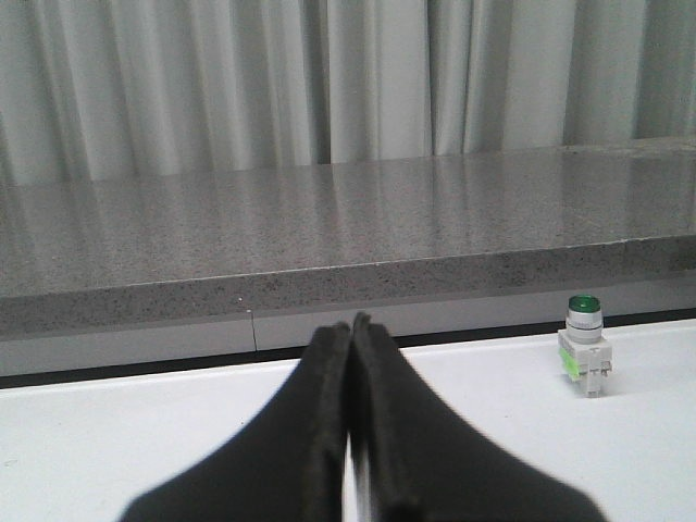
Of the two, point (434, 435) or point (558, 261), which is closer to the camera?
point (434, 435)

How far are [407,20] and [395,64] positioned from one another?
0.09 meters

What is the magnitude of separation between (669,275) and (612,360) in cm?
11.9

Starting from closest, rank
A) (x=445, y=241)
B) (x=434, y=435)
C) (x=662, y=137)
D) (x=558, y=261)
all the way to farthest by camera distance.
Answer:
(x=434, y=435), (x=558, y=261), (x=445, y=241), (x=662, y=137)

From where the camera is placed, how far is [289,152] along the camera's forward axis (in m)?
1.15

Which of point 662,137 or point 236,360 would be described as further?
point 662,137

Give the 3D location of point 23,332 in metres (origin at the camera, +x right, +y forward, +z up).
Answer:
(-0.309, 0.511, -0.091)

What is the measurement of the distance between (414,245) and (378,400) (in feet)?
1.59

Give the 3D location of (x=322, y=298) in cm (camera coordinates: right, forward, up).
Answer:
(-2.6, 52.4, -6.1)

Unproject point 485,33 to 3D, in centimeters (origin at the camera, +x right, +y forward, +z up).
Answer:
(27.5, 108.1, 41.0)

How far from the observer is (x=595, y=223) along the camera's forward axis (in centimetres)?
59.3

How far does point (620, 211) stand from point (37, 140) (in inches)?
42.05

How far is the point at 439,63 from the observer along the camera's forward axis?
1101 millimetres

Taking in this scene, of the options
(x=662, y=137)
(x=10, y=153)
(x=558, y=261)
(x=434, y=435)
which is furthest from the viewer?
(x=662, y=137)

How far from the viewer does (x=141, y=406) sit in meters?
0.48

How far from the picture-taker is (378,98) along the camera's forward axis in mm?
1108

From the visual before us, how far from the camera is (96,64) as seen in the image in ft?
3.48

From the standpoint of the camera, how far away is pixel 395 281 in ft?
1.72

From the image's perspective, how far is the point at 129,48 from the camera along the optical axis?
1068 mm

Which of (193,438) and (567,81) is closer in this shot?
(193,438)

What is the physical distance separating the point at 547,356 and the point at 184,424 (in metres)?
0.34

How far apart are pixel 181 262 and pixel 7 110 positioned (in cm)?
74.5

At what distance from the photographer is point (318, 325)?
0.54 meters
